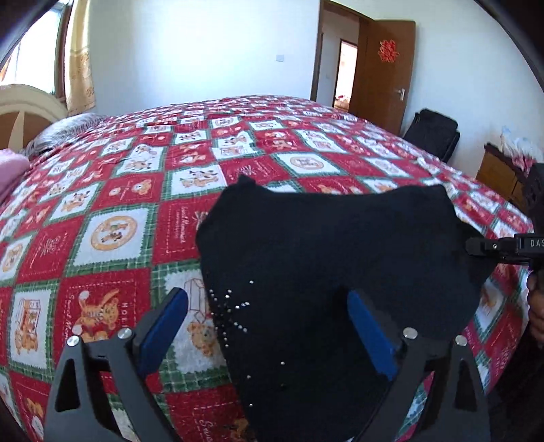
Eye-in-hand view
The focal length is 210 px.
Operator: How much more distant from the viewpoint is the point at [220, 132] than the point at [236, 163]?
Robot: ~13.9 cm.
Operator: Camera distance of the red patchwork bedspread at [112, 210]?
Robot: ~19.0 cm.
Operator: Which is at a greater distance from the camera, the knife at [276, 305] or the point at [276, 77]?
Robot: Can't see any knife.
